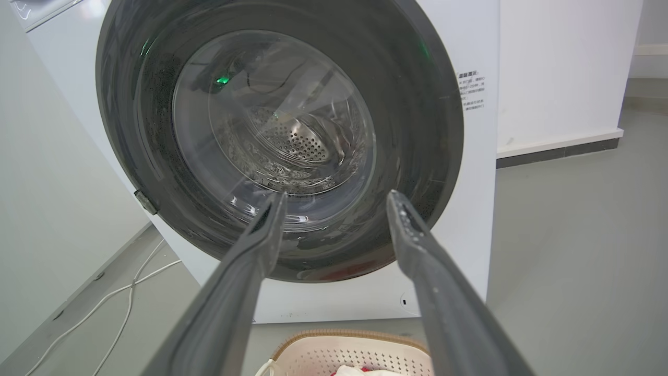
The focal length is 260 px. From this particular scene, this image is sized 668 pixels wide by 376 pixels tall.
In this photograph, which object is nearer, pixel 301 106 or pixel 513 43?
pixel 301 106

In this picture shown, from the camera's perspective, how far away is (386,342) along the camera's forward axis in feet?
1.42

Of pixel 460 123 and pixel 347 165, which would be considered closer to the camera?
pixel 460 123

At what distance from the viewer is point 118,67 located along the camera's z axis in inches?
12.48

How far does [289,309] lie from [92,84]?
1.837ft

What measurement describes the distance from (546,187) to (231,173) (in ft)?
3.09

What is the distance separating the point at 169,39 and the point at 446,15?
31.7 cm

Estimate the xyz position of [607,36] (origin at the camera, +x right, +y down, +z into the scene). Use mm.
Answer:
(801, -434, 691)

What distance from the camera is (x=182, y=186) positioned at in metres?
0.41

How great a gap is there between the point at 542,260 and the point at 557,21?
26.17 inches

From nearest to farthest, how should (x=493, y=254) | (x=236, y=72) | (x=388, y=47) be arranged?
1. (x=388, y=47)
2. (x=236, y=72)
3. (x=493, y=254)

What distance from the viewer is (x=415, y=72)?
26.1 cm

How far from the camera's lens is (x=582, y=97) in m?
0.79

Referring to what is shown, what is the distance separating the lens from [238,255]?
0.270 ft

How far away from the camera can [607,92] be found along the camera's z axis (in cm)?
77.0

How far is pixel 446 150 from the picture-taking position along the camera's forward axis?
29.1 centimetres

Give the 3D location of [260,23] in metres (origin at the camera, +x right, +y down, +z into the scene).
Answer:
(-0.079, -0.179, 0.281)

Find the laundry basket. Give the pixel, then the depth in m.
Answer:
(344,352), 0.479 m
